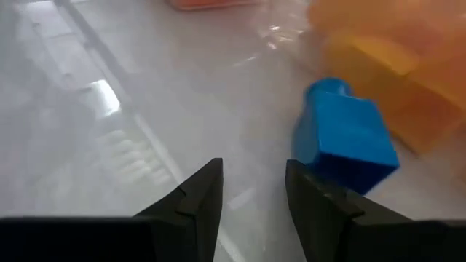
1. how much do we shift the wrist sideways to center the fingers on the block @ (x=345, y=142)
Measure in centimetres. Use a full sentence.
I need to move sideways to line up with the block @ (x=345, y=142), and the move is 3.3 centimetres to the right.
